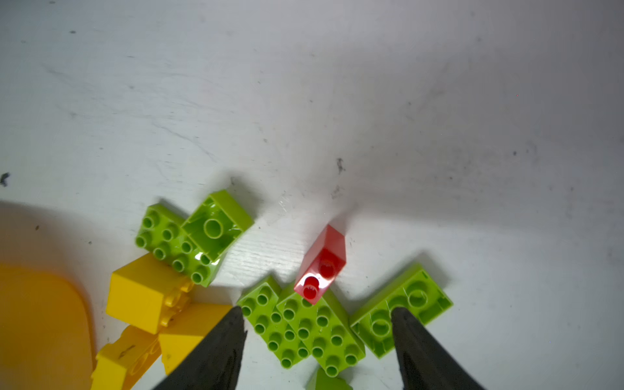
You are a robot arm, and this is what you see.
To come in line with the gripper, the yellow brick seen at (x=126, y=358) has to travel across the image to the right.
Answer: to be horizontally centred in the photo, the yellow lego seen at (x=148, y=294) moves right.
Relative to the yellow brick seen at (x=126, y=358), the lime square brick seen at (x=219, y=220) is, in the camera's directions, 2.4 inches right, 3.4 inches up and 0.0 inches forward.
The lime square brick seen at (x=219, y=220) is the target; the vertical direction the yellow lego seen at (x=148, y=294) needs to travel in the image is up.
